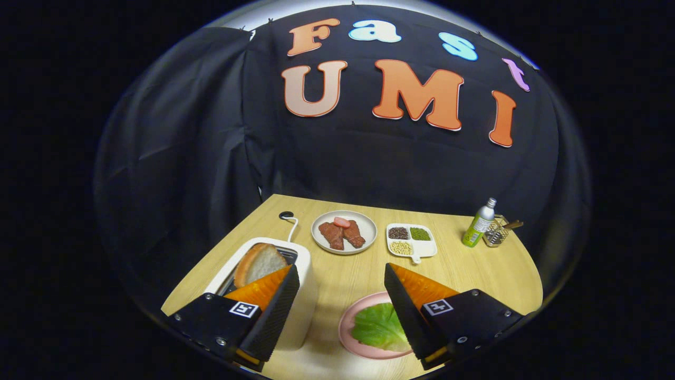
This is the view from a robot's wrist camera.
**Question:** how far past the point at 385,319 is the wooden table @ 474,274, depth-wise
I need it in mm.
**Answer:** Roughly 99 mm.

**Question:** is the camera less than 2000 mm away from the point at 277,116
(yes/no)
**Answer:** Yes.

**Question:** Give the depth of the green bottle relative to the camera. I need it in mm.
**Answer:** Around 414 mm.

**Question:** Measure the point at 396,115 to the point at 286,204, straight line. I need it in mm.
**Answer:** Roughly 607 mm.

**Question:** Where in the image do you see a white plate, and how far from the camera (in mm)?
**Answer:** 318,235, 510 mm

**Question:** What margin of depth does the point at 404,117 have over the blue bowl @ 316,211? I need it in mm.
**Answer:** No blue bowl in view, so I can't say.

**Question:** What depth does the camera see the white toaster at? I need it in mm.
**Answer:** Roughly 216 mm.

